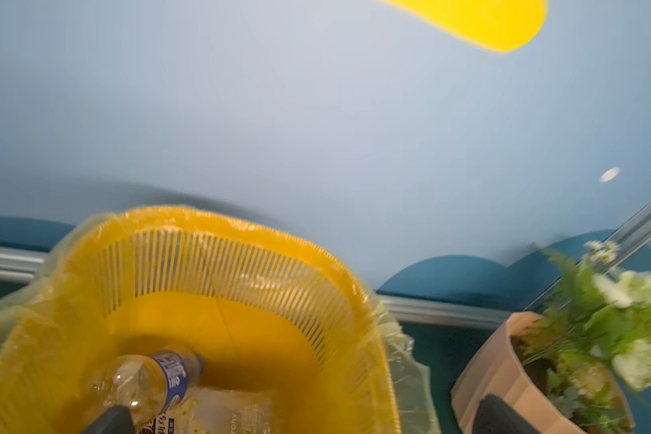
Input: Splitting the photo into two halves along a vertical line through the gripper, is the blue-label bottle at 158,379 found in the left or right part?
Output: left
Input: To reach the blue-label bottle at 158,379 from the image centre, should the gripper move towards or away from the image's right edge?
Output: away from
